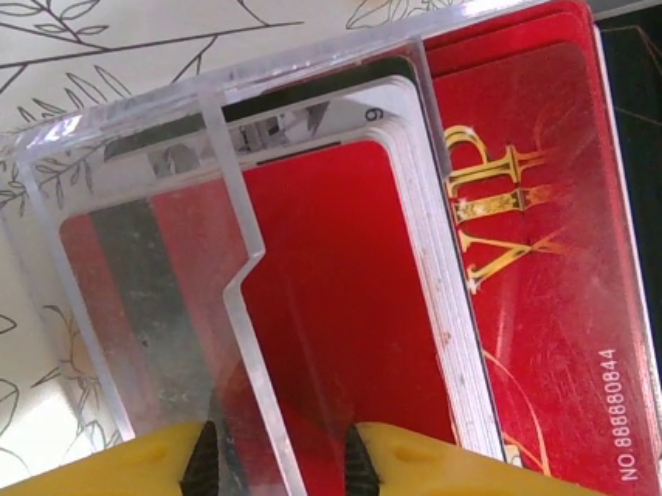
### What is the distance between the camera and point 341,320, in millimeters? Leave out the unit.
89

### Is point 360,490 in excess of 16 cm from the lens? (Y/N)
N.

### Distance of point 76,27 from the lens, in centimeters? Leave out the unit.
10.4

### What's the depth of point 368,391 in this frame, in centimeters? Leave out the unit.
9.2

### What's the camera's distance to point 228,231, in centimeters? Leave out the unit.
8.4

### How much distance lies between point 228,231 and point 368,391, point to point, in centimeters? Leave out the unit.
3.2

